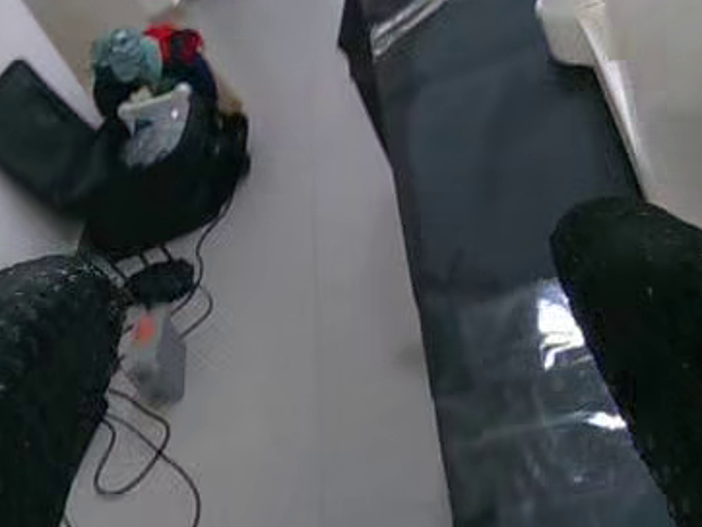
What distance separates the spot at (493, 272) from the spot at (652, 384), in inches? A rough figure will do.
12
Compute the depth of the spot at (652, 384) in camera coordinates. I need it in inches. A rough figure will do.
3
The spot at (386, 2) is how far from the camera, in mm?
682
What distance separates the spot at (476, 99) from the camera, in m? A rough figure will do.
0.51
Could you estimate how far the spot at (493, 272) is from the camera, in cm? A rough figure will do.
39
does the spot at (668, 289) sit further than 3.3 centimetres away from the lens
yes
